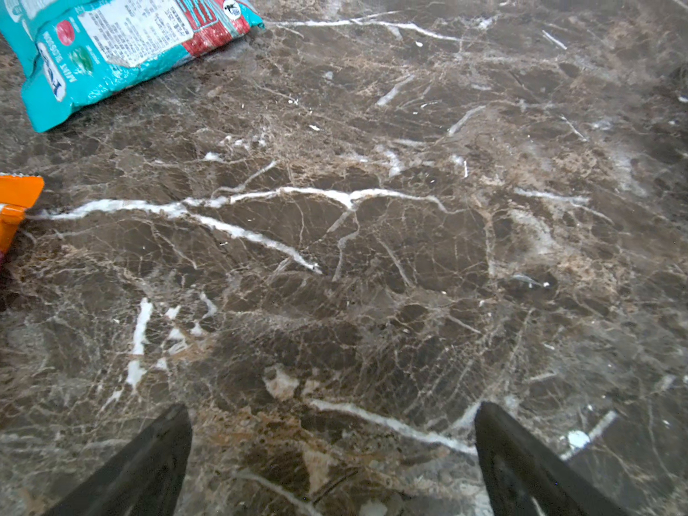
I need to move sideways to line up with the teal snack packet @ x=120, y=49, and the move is 137 mm to the left.
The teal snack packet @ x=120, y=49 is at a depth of 187 mm.
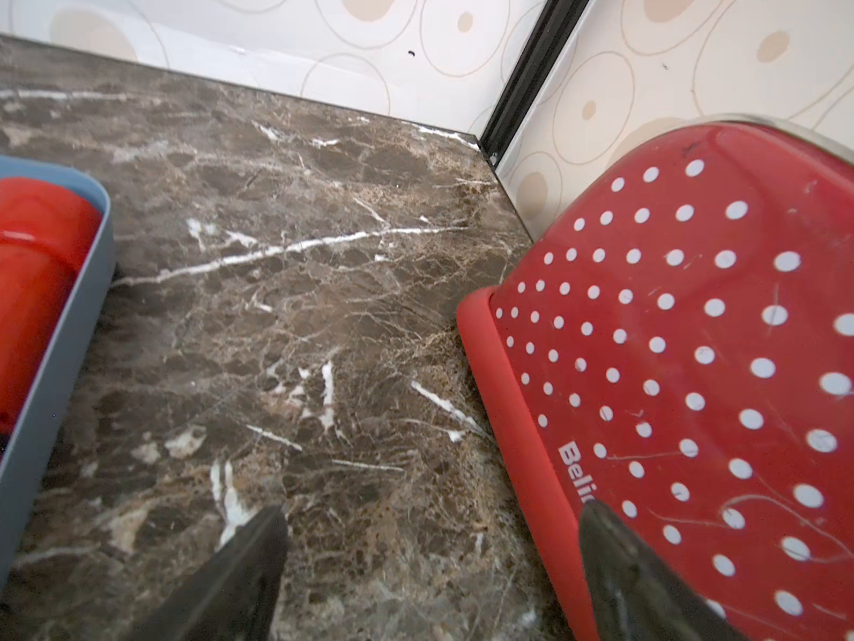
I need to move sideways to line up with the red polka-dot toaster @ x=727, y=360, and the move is 107 mm to the right.
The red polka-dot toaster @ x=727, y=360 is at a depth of 131 mm.
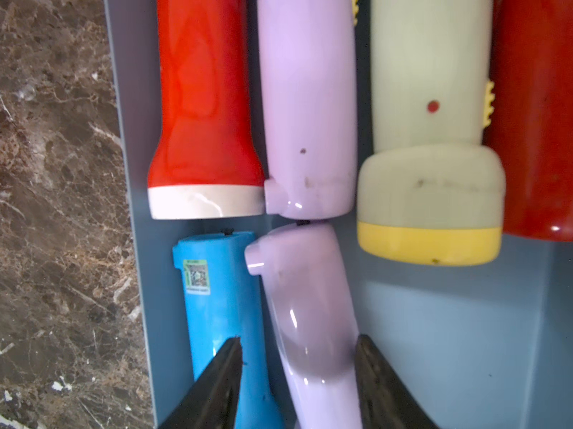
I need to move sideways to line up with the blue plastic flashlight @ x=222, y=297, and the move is 34 mm to the left.
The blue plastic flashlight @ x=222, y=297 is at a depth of 109 mm.
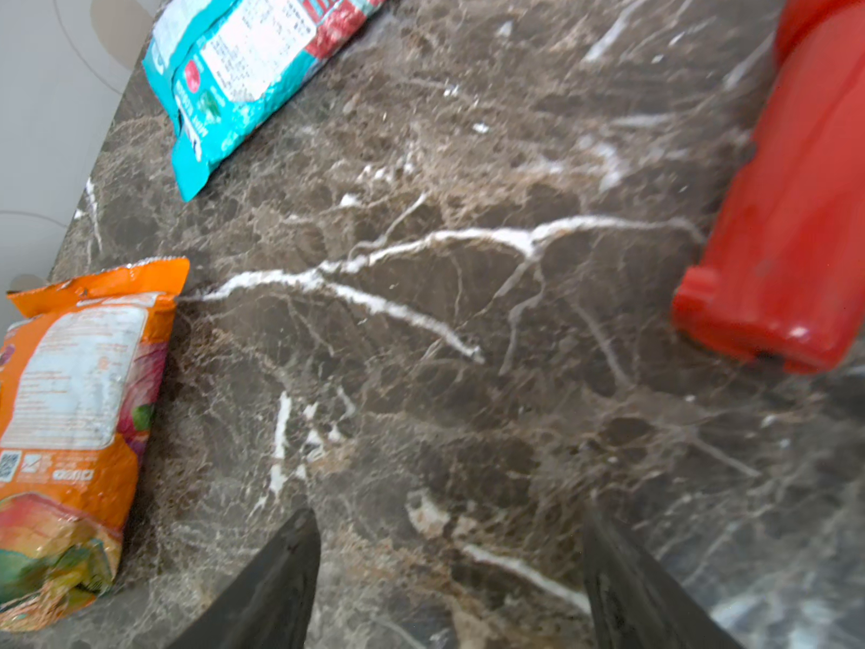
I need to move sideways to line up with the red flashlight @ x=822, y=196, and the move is 89 mm to the right.
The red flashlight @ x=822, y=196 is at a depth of 86 mm.
